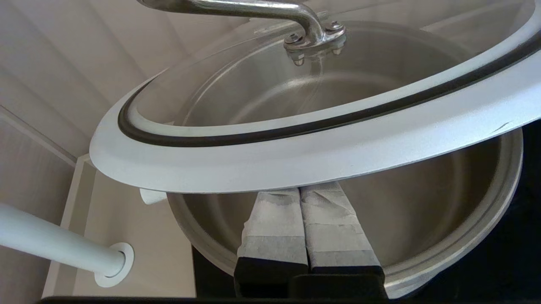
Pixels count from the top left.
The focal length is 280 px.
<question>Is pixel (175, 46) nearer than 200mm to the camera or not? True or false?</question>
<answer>False.</answer>
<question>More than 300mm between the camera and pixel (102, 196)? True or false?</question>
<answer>True.</answer>
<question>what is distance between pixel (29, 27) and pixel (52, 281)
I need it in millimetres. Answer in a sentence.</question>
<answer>That's roughly 323mm.</answer>
